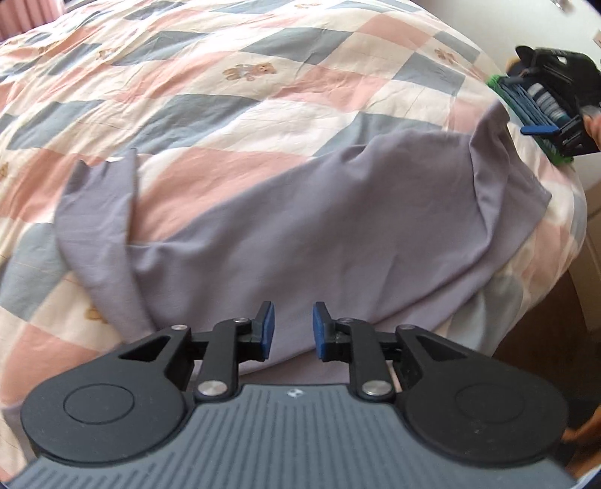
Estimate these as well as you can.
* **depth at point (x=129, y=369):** 6 cm
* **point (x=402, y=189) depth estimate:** 29 cm
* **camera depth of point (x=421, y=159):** 31 cm
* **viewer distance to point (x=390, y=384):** 6 cm
